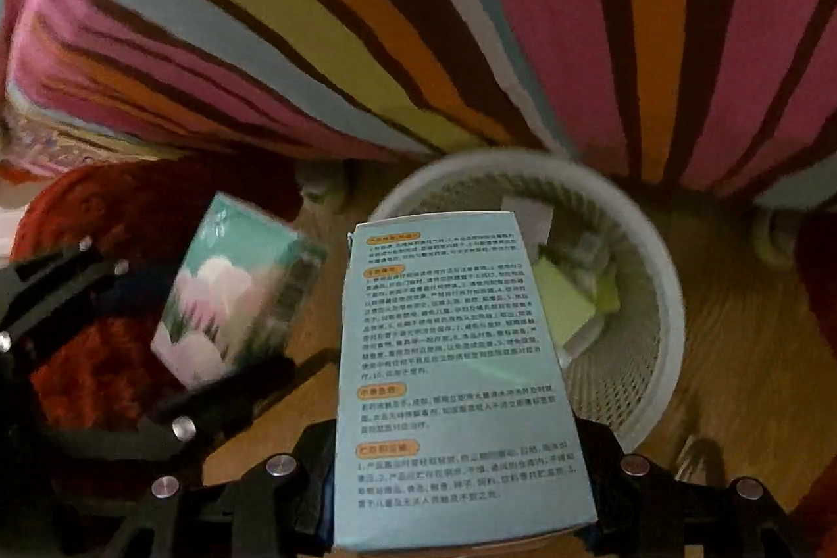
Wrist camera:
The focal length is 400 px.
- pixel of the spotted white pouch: Not found.
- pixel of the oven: Not in frame.
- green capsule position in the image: Not visible.
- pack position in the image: (233, 293)
